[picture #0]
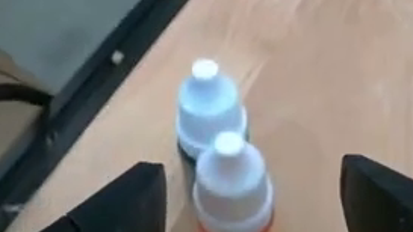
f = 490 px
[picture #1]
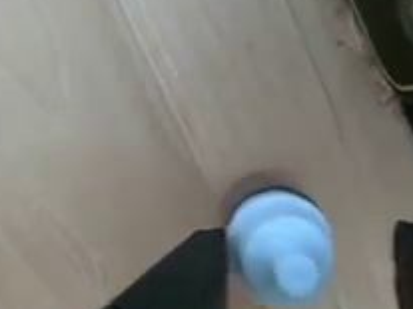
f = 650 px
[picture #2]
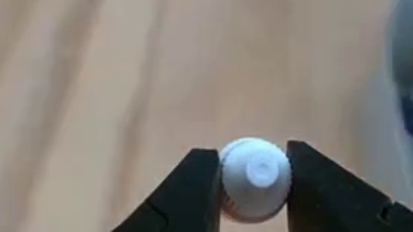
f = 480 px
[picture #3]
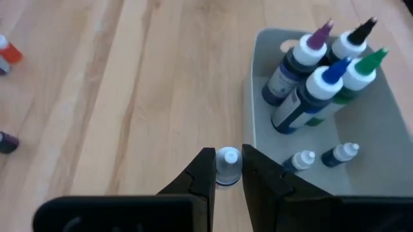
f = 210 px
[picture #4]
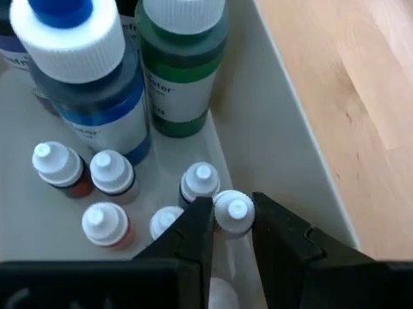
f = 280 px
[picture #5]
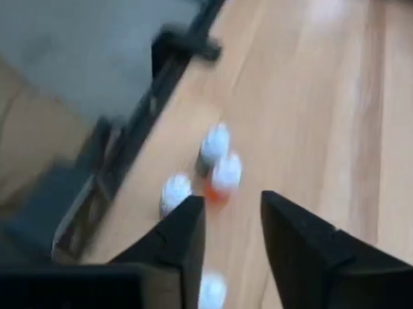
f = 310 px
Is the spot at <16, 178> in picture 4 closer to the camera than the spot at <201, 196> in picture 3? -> No
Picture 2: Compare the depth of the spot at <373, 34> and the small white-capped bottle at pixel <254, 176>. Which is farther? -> The spot at <373, 34>
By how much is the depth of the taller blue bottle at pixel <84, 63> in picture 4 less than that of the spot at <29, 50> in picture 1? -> 5.9 centimetres
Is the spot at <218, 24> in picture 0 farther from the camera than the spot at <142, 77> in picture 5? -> No
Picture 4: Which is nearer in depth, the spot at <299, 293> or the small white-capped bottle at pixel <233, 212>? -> The spot at <299, 293>
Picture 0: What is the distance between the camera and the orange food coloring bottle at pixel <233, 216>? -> About 10.3 centimetres
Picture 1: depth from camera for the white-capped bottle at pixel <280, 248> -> About 10.0 centimetres
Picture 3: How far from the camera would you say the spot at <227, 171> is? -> About 10.0 centimetres
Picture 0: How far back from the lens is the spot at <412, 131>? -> About 15.1 centimetres
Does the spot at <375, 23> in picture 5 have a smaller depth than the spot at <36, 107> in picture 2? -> No
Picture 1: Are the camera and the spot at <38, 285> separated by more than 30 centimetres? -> No
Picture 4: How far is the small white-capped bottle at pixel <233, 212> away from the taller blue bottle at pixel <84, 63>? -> About 6.2 centimetres
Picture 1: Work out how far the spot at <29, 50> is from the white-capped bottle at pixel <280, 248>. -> About 6.8 centimetres
